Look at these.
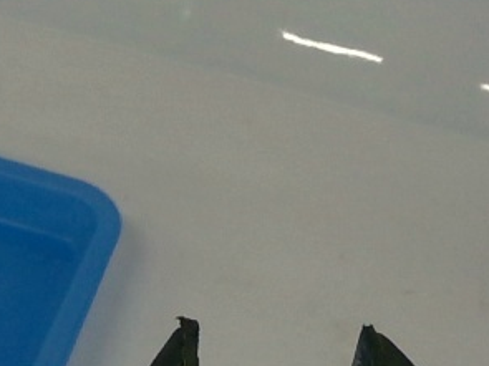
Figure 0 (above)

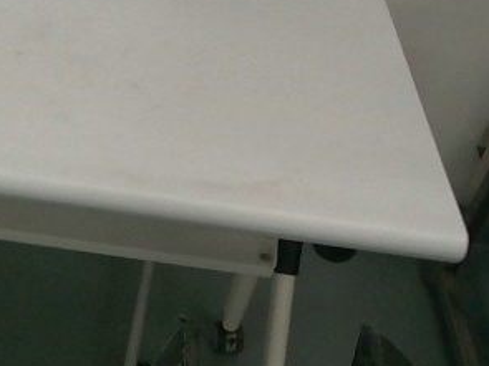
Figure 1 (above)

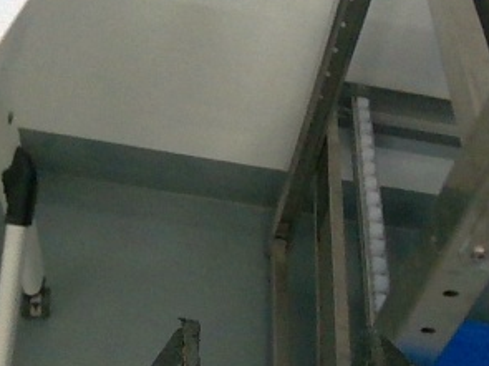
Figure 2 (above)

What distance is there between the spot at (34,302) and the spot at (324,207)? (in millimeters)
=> 538
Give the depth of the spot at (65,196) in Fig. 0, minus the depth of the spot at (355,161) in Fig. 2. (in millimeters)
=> -839
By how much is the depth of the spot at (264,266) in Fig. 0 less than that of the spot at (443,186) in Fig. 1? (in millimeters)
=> 104
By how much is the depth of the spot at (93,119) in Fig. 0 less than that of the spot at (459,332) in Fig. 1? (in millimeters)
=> 812
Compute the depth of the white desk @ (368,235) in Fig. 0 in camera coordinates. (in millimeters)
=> 465
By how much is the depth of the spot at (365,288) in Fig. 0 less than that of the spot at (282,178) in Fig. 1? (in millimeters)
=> 69
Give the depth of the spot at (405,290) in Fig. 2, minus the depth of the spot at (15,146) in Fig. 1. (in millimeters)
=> 122
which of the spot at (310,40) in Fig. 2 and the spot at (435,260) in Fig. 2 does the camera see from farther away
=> spot at (310,40) in Fig. 2
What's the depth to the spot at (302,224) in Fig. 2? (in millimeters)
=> 1446
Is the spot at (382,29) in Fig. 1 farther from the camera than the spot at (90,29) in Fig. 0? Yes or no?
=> yes
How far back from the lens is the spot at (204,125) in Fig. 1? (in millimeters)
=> 528
